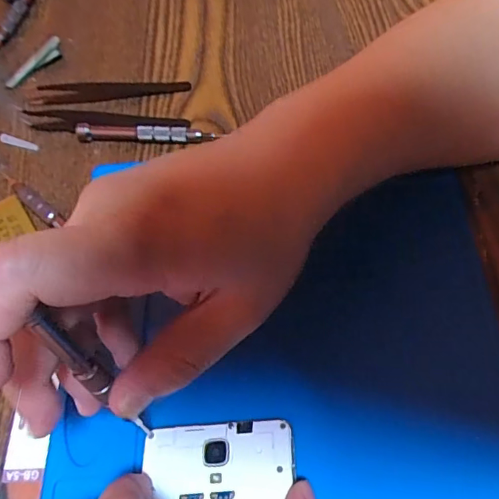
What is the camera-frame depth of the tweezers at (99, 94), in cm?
34.8
